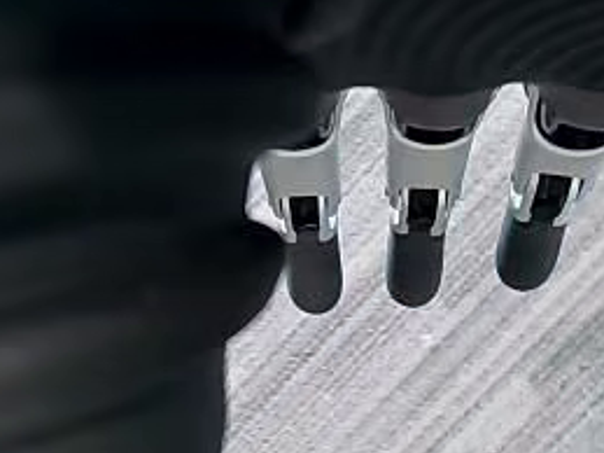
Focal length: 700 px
- When you look at this photo, can you tell me which of the two, the point at (439,395) or the point at (483,36), is positioned farther away from the camera that took it?
- The point at (439,395).
- The point at (525,220) or the point at (444,440): which one is nearer the camera?
- The point at (525,220).
- What's the range from the camera to the point at (434,166) in cm?
- 13.5 cm.
- What distance separates the point at (439,395) from the point at (444,440) in cm?
- 3.7 cm.
- Distance to the point at (304,435) exceeds distance to the point at (173,302) by how much in cm?
- 55.9 cm.
- How far apart, point to point, are the point at (304,435) and the point at (434,166) in cm?
- 51.9 cm.
